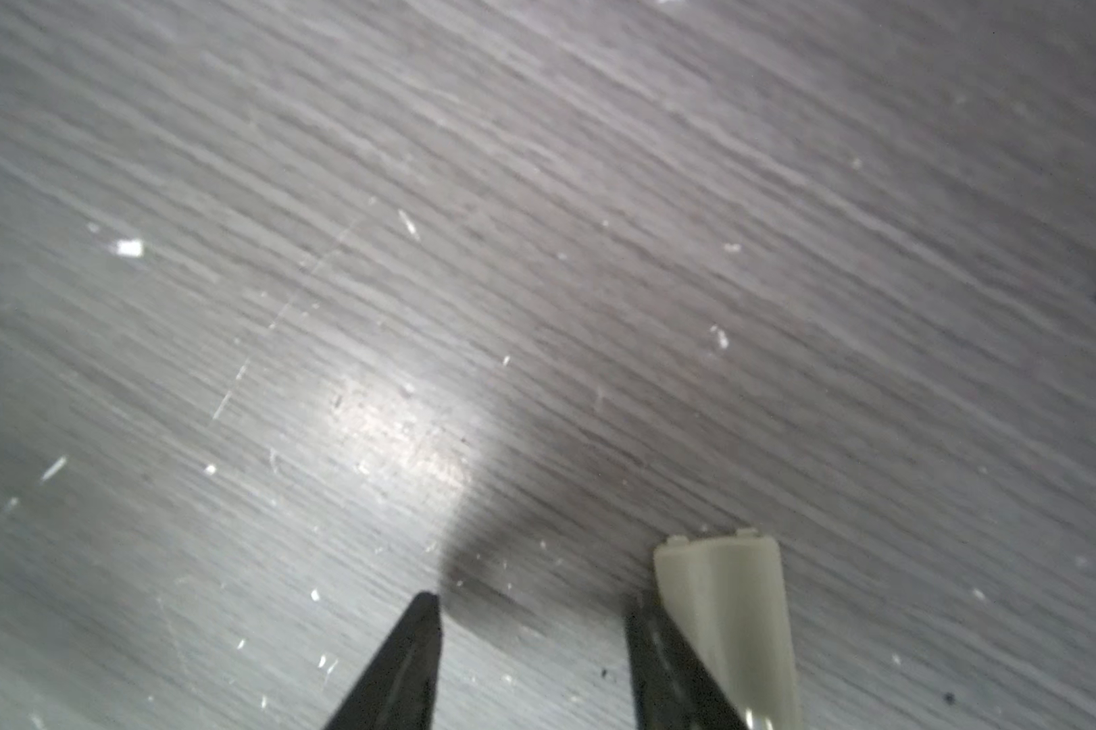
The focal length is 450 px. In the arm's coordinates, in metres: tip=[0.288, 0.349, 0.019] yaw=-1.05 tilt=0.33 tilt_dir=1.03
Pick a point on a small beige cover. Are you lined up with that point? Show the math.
Small beige cover: at (724, 620)
Going straight down, the gripper lands at: (535, 598)
Offset right in the image ≈ 0.038 m
Offset up in the image ≈ 0.002 m
Image right, in the arm's axes = (cos(yaw), sin(yaw)) = (cos(-1.05), sin(-1.05)) = (0.498, -0.867)
Image up, in the arm's axes = (-sin(yaw), cos(yaw)) = (0.867, 0.498)
Move = offset right · image right + offset up · image up = 0.038 · (0.498, -0.867) + 0.002 · (0.867, 0.498) = (0.021, -0.032) m
New position = tip + move = (0.288, 0.349) + (0.021, -0.032) = (0.309, 0.317) m
Length of the move = √(0.021² + (-0.032)²) = 0.038 m
Lined up (within 0.02 m)? 0.038 ≥ 0.02, so no
